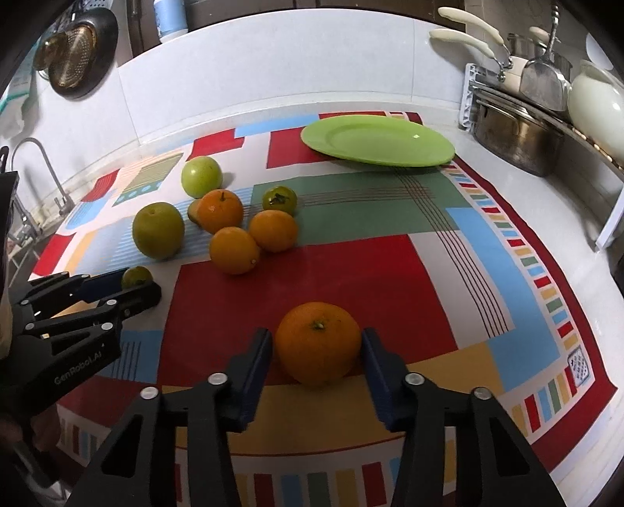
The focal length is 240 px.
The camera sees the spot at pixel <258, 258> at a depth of 16 cm.
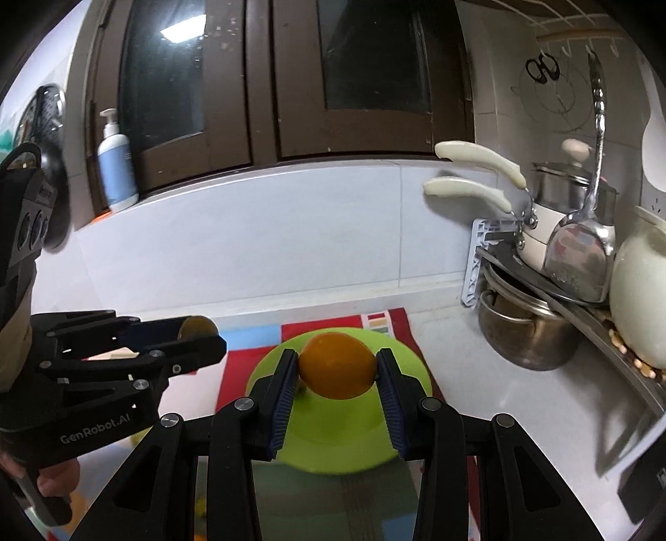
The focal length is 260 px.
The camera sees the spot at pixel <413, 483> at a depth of 18 cm.
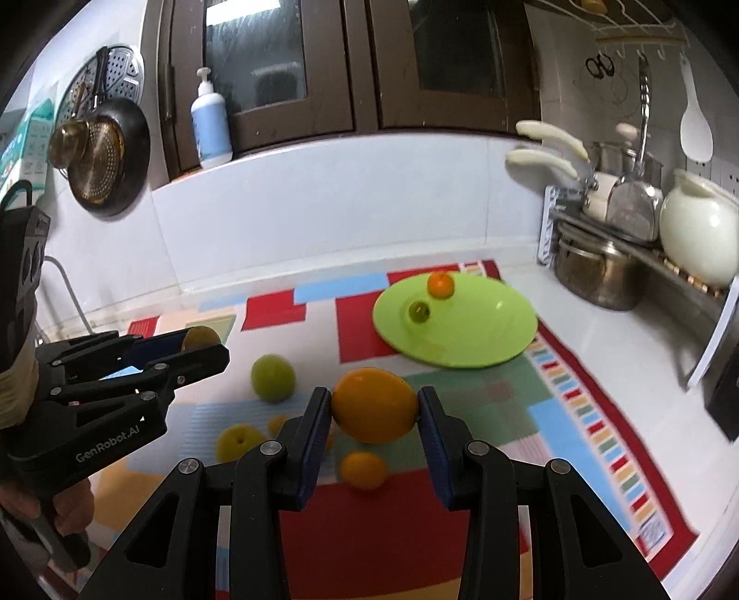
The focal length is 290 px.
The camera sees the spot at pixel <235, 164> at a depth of 36 cm.
